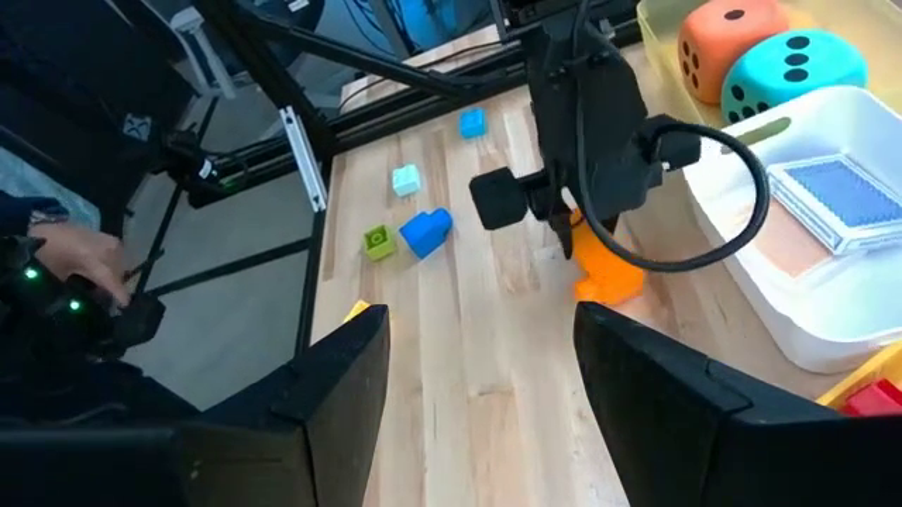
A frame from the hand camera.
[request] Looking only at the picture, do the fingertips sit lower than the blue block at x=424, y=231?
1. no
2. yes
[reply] 2.
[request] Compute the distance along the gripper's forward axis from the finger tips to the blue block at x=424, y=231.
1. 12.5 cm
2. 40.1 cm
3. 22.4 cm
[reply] 2.
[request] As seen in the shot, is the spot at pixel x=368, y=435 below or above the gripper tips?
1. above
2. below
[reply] 2.
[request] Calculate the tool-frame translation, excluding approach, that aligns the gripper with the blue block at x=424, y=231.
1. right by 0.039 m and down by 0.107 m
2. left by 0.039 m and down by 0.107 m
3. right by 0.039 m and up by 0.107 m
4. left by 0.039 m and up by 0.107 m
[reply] 2.
